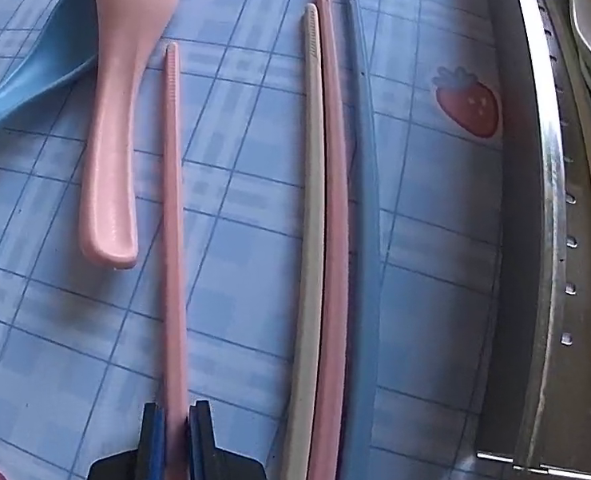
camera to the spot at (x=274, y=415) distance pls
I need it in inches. 5 in.
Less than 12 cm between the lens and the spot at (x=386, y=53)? No.
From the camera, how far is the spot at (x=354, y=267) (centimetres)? 14 cm.
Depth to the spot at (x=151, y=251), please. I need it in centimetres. 14 cm.
